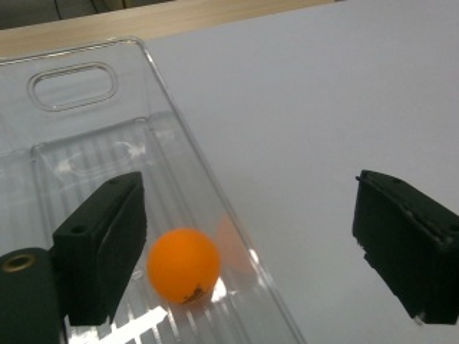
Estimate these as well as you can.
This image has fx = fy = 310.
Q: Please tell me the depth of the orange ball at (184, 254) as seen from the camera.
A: approximately 0.163 meters
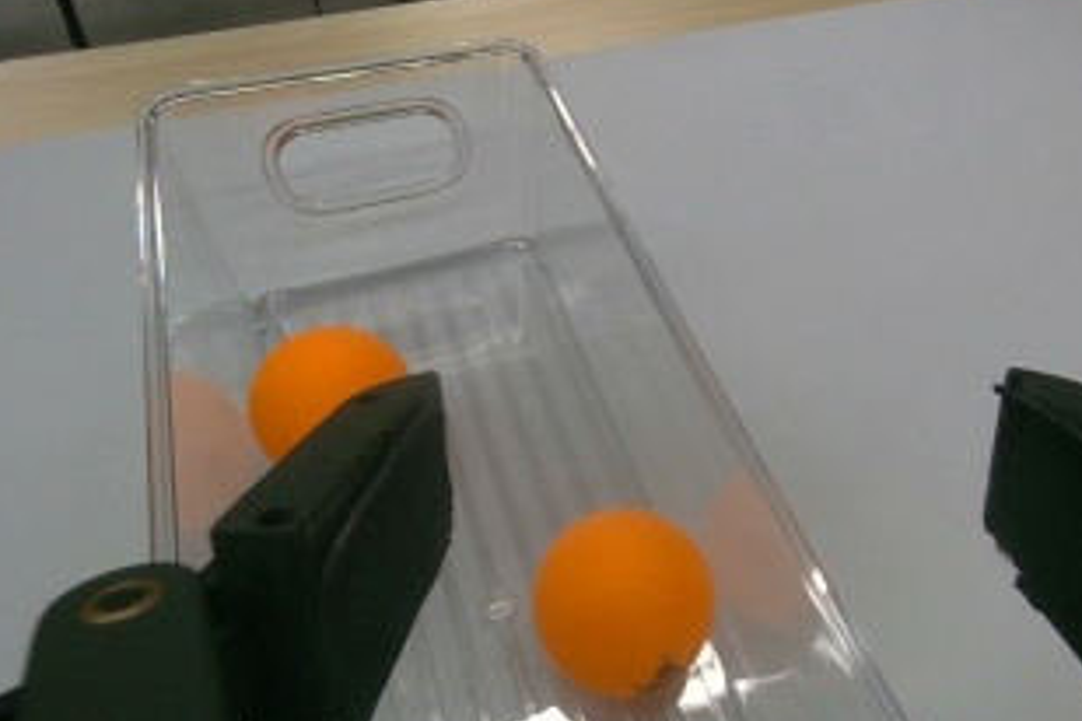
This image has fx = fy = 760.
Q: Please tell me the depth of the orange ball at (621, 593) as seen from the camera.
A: approximately 0.159 meters
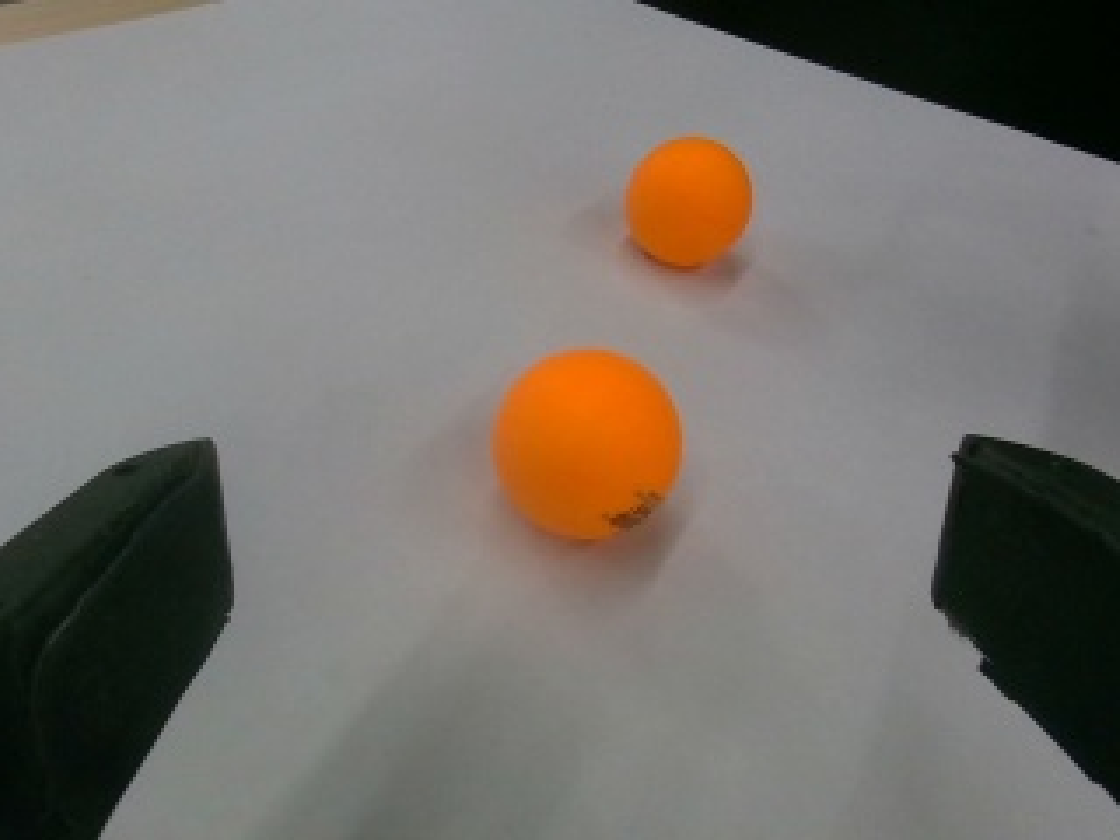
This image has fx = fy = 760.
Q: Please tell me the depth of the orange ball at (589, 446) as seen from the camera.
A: approximately 0.145 meters
